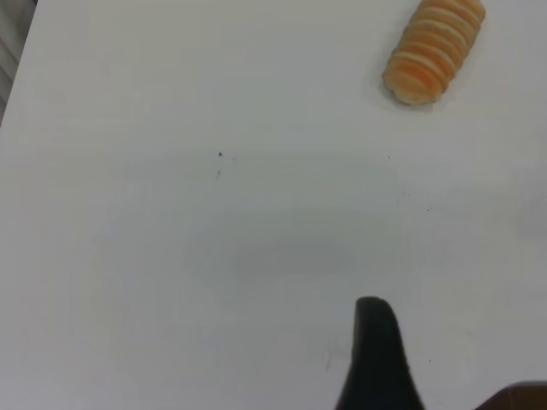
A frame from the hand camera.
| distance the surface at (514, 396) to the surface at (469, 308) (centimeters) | 6.9 |
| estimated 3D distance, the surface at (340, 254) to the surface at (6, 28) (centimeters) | 57.5 |
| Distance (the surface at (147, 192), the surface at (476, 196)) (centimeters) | 28.8 |
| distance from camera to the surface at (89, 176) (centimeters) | 50.7 |
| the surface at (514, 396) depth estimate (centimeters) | 40.1 |
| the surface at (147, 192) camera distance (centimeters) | 49.6 |
